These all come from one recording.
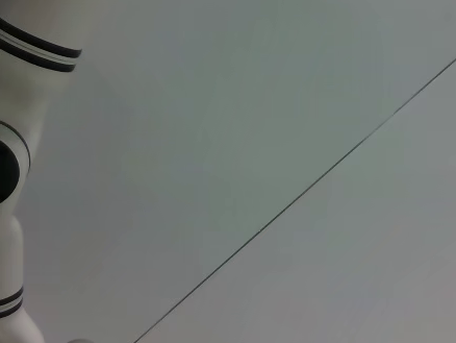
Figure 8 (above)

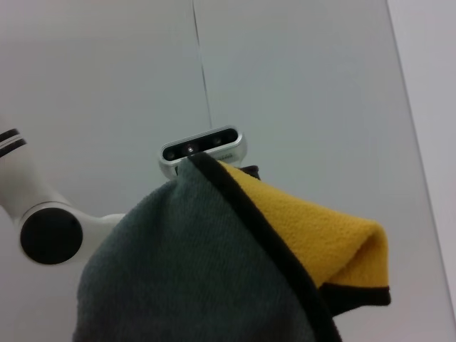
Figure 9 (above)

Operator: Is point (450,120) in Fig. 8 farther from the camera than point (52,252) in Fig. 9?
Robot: yep
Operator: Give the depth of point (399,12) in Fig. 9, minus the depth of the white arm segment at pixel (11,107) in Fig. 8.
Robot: 0.352 m
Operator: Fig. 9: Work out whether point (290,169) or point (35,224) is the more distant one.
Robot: point (290,169)
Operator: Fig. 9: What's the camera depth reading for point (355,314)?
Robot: 0.768 m
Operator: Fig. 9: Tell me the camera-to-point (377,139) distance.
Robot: 0.821 m
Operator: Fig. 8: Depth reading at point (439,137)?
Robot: 0.796 m
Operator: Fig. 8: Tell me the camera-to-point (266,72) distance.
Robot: 0.786 m
